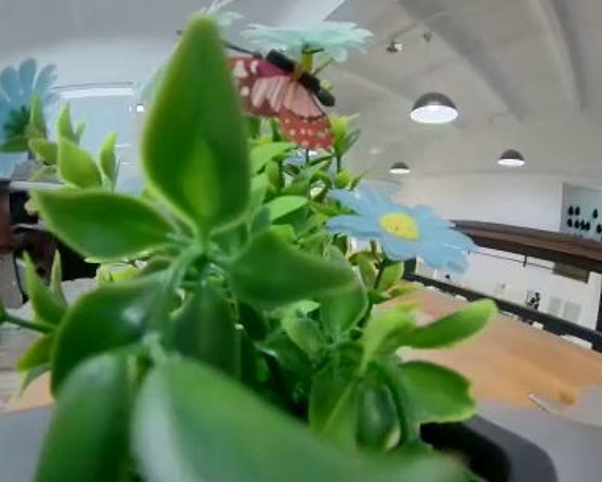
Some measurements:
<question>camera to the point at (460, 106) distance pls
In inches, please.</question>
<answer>165.1</answer>
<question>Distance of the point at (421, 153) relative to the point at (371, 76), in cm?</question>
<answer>292.3</answer>
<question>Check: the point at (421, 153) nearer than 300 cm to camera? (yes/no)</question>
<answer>No.</answer>
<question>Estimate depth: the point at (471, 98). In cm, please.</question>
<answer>384.3</answer>
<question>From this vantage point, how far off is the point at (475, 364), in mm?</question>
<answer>317</answer>
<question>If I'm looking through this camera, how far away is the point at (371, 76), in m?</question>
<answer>3.810</answer>
